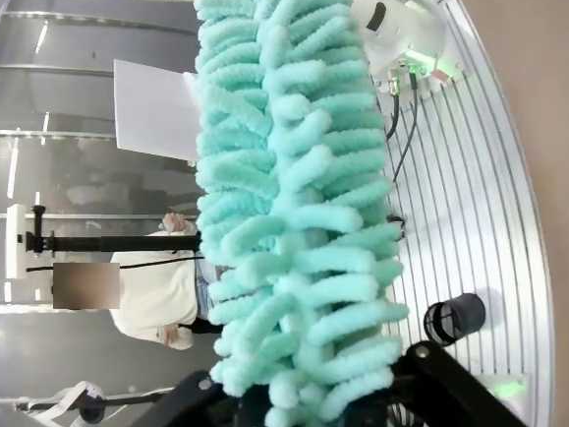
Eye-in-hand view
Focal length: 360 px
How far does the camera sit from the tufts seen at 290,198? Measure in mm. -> Around 99 millimeters
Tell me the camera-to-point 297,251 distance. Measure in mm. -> Around 98 millimeters
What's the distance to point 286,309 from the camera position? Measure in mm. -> Around 94 millimeters
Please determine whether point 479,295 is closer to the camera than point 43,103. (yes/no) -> Yes
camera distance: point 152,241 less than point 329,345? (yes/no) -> No
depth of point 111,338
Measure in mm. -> Around 2155 millimeters
